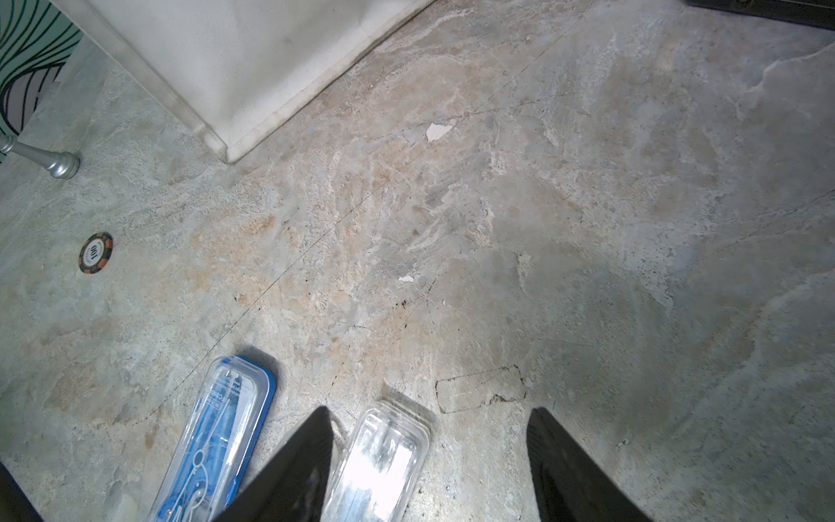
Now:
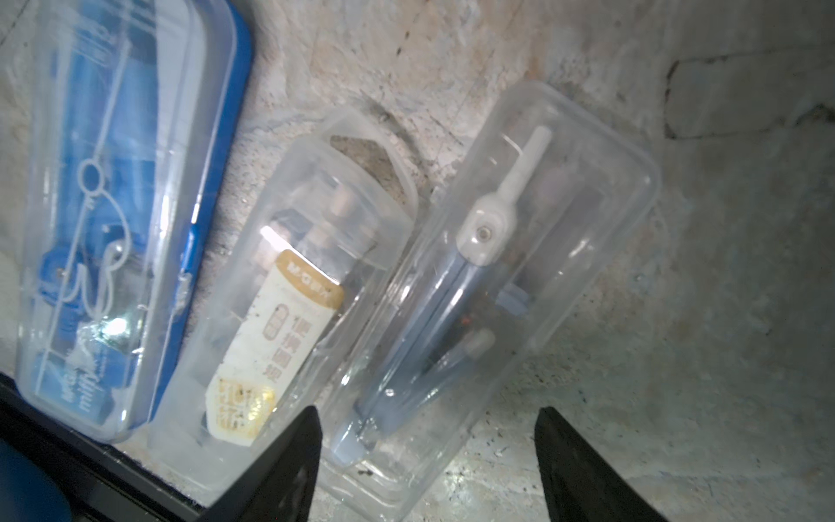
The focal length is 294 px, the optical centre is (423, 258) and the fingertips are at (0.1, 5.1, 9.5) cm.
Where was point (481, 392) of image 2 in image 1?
out of view
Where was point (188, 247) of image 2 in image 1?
[232, 489]
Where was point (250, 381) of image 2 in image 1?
out of view
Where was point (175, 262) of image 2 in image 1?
[223, 499]
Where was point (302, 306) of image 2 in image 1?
out of view
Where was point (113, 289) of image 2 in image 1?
[191, 519]
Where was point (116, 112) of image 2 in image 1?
[217, 426]
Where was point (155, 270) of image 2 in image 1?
[213, 506]
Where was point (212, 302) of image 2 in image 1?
out of view
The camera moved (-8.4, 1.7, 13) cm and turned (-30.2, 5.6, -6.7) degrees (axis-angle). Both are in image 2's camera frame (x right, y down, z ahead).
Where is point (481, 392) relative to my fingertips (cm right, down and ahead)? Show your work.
Match in image 1: out of view, so can't triangulate
Depth by eye ~ 10.8 cm
Right of the camera ~ 2.1 cm
Down from the camera ~ 4.6 cm
From the fingertips = (right, down, depth) - fingertips = (2.1, 4.6, 10.8) - (0.1, 5.1, 9.5) = (2.0, -0.5, 1.3) cm
Would closing now pinch that exact spot? maybe
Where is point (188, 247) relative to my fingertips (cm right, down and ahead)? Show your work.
Match in image 1: (232, 489)
Lens distortion: small, but non-square pixels can throw off triangulation
Depth by eye ~ 9.9 cm
Right of the camera = (x - centre x) * depth / focal length = (188 - 423) * 9.9 / 294 = -7.9 cm
Down from the camera = (y - centre y) * depth / focal length = (247 - 258) * 9.9 / 294 = -0.4 cm
From the fingertips = (right, down, depth) - fingertips = (-7.9, -0.4, 9.9) - (0.1, 5.1, 9.5) = (-8.0, -5.5, 0.4) cm
Would closing now pinch that exact spot? no
